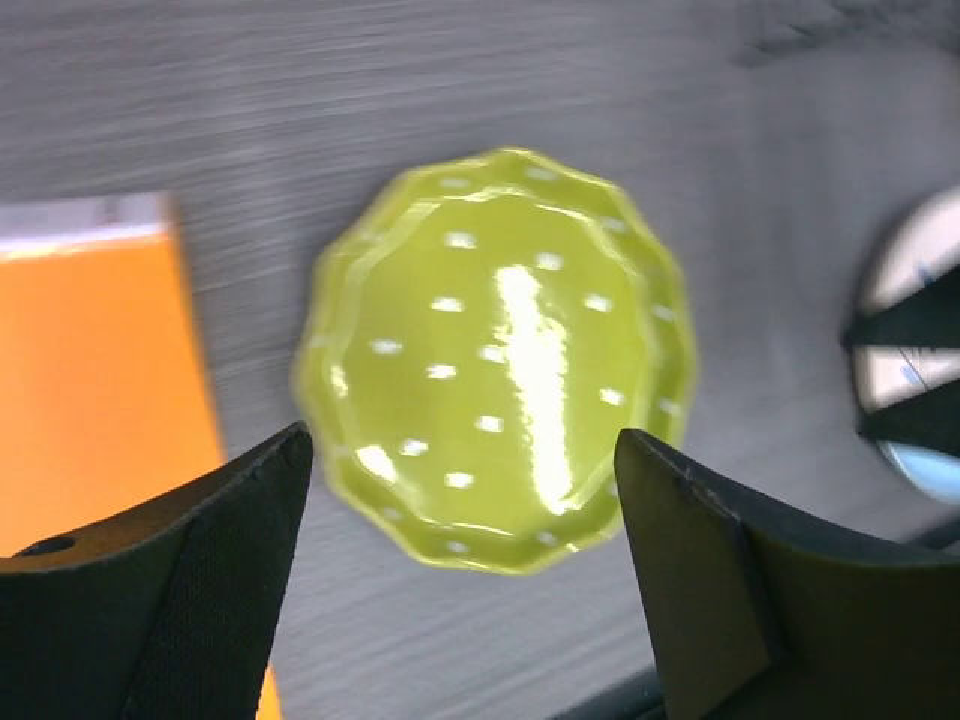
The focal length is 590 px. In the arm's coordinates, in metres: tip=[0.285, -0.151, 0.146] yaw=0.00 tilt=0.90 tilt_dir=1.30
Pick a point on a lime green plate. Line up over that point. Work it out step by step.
Lime green plate: pixel (498, 323)
Going straight down, the gripper lands at: (381, 398)
Gap right in the picture ≈ 0.056 m
Gap up in the picture ≈ 0.035 m
Picture right, in the arm's axes = (cos(yaw), sin(yaw)) = (cos(0.00), sin(0.00)) = (1.000, 0.000)
Picture up, in the arm's axes = (-sin(yaw), cos(yaw)) = (0.000, 1.000)
Move = gap right × picture right + gap up × picture up = 0.056 × (1.000, 0.000) + 0.035 × (0.000, 1.000) = (0.056, 0.035) m
Target = tip + move = (0.285, -0.151) + (0.056, 0.035) = (0.341, -0.116) m
Distance to move = √(0.056² + 0.035²) = 0.066 m
Lined up before the move (within 0.02 m)? 0.066 ≥ 0.02, so no
